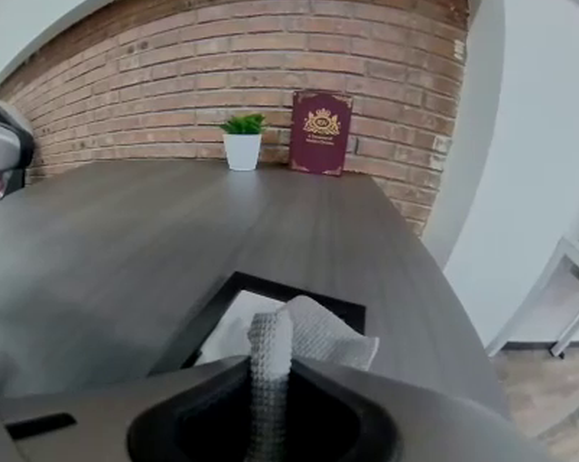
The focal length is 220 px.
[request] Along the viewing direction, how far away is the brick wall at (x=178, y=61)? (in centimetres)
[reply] 60.6 centimetres, roughly.
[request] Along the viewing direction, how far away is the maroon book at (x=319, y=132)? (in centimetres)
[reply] 57.8 centimetres, roughly.
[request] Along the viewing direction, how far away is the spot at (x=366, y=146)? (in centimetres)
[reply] 65.5 centimetres, roughly.
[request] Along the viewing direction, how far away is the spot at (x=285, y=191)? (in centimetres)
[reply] 45.1 centimetres, roughly.
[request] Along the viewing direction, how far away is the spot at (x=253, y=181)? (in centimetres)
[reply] 50.9 centimetres, roughly.
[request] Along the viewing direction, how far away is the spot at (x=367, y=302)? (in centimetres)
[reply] 18.0 centimetres, roughly.
